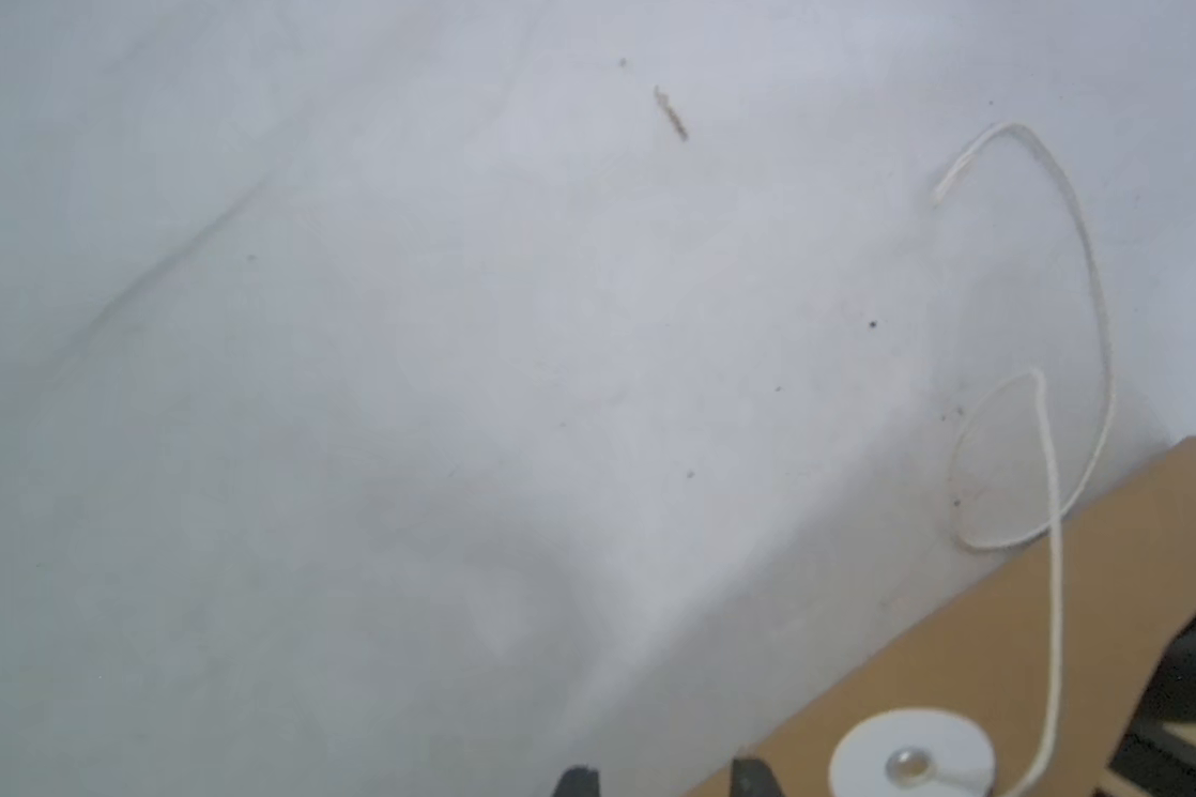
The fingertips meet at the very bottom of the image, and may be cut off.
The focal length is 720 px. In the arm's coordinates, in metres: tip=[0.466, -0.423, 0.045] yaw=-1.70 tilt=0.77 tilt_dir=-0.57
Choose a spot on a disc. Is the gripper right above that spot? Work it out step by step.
Disc: at (911, 764)
Where the gripper would land: (592, 757)
Offset right in the image ≈ 0.038 m
Offset up in the image ≈ 0.001 m
Image right, in the arm's axes = (cos(yaw), sin(yaw)) = (cos(-1.70), sin(-1.70)) = (-0.129, -0.992)
Image up, in the arm's axes = (-sin(yaw), cos(yaw)) = (0.992, -0.129)
Move = offset right × image right + offset up × image up = 0.038 × (-0.129, -0.992) + 0.001 × (0.992, -0.129) = (-0.004, -0.038) m
Target = tip + move = (0.466, -0.423) + (-0.004, -0.038) = (0.462, -0.461) m
Distance to move = √((-0.004)² + (-0.038)²) = 0.038 m
Lined up (within 0.02 m)? 0.038 ≥ 0.02, so no
